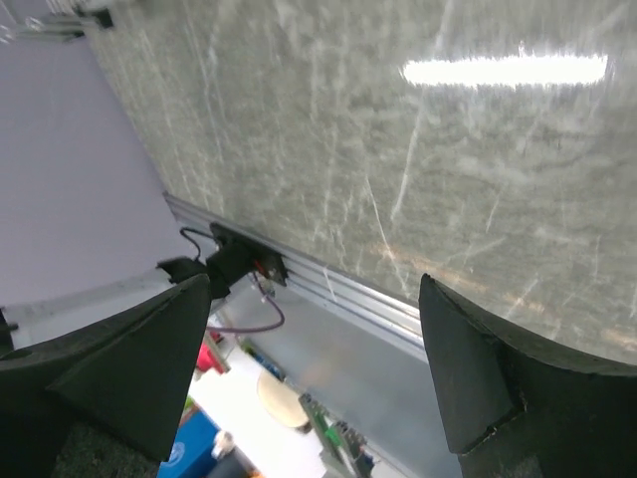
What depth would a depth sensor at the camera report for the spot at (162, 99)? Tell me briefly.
0.574 meters.

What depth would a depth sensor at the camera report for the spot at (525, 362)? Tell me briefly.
0.070 meters.

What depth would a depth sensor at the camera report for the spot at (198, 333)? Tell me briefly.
0.135 meters.

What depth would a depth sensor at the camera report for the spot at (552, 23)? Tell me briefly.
0.195 meters.

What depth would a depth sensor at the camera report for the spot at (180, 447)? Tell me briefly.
2.647 meters.

